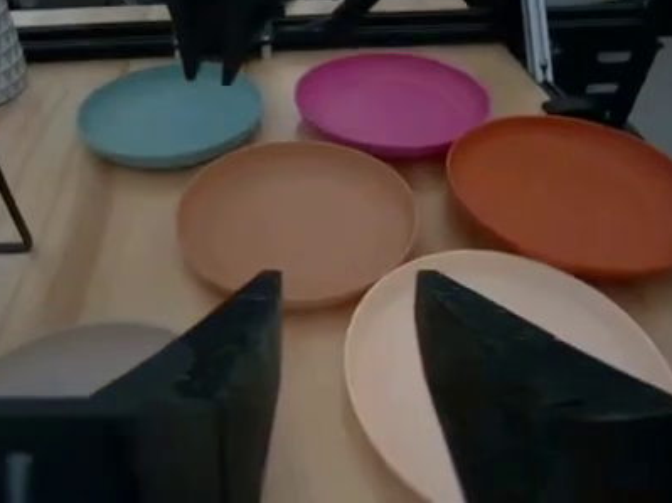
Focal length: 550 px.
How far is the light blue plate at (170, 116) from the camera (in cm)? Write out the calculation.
True size ≈ 18.4 cm
Edges: (78, 116), (261, 116)
Size in pixels = 261 - 78 = 183 px
Distance = focal length × true size / size in pixels = 550 × 18.4 / 183 = 55.3 cm
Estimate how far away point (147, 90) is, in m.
0.599
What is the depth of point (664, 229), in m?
0.417
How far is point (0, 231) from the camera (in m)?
0.437
